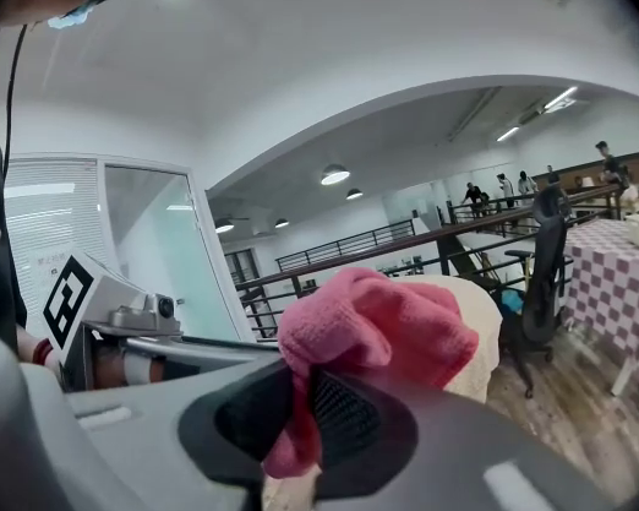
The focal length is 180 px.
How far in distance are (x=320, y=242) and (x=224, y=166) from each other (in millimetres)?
6356

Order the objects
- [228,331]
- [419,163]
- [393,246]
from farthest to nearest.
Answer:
[419,163] > [228,331] > [393,246]

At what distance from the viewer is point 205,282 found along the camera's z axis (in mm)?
2037

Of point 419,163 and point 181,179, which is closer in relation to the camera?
point 181,179

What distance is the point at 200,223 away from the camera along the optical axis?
1.95 meters

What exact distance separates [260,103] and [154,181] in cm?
154.9

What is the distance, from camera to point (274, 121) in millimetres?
1753

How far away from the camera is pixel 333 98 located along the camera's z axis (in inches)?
60.73

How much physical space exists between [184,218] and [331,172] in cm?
263.7

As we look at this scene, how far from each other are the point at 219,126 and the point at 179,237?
5.127 feet

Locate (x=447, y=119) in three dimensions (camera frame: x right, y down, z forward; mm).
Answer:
(4143, -4349, 4618)

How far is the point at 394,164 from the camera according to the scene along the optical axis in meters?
6.66

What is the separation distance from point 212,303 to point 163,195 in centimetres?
158.6

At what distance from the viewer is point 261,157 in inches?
75.72

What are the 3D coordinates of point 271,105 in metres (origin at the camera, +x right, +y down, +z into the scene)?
(-0.510, -1.701, 1.741)

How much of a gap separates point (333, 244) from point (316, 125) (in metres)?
6.56

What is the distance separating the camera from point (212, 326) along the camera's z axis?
2.12 metres

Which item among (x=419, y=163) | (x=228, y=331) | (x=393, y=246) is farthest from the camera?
(x=419, y=163)

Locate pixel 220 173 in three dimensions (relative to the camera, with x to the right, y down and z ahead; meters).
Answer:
(-1.221, -1.054, 2.046)

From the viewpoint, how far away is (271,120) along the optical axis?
5.787 ft

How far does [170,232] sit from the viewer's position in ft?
6.71
